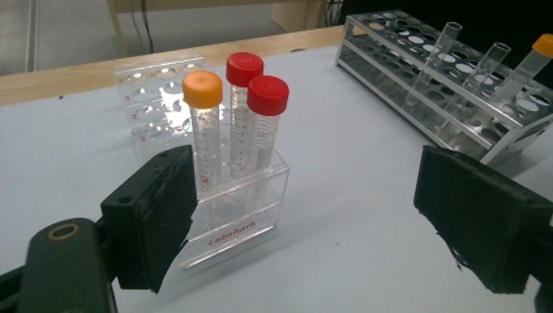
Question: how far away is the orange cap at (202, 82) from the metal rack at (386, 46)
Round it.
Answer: 11 in

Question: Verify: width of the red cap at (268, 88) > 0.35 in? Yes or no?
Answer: yes

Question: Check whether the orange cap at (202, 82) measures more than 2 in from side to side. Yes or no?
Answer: no

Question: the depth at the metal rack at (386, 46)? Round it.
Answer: 13 in

